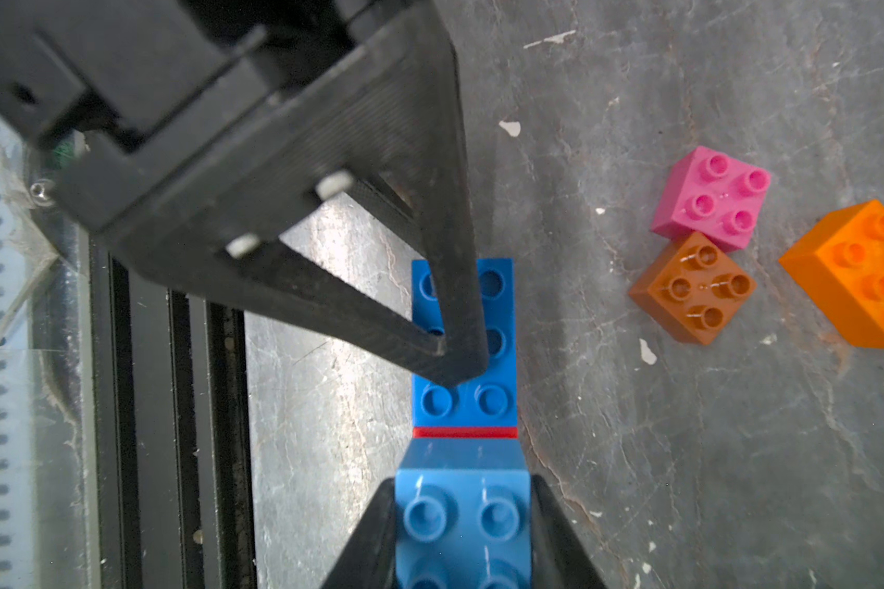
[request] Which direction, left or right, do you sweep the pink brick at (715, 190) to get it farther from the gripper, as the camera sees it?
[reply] right
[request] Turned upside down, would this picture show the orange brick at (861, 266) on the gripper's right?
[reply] no
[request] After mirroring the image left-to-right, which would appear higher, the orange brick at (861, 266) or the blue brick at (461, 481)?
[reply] the orange brick
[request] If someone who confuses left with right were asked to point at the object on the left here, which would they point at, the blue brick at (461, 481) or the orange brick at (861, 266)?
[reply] the orange brick
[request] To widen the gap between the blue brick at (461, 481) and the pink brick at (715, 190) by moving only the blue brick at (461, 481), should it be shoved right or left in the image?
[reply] left
